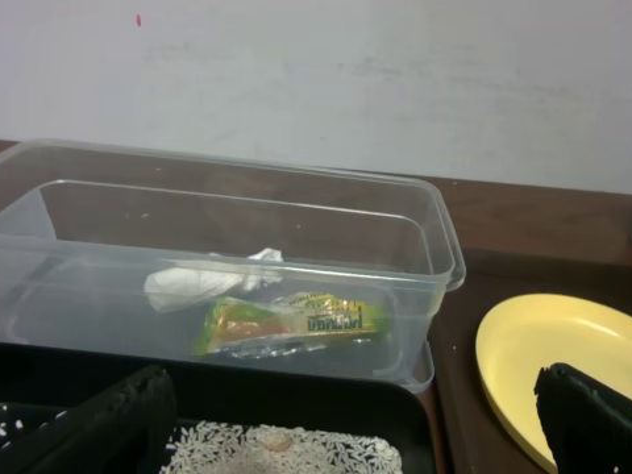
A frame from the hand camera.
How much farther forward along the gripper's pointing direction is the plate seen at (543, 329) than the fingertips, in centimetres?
Still 21.8 centimetres.
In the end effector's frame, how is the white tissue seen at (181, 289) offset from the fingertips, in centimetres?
Move 10.1 centimetres left, 6.5 centimetres down and 13.9 centimetres forward.
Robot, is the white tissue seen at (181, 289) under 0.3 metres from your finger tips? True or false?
True.
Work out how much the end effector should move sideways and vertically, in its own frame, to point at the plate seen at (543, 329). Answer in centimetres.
The alignment correction needed for the plate seen at (543, 329) in the gripper frame is 15.9 centimetres right and 15.6 centimetres down.
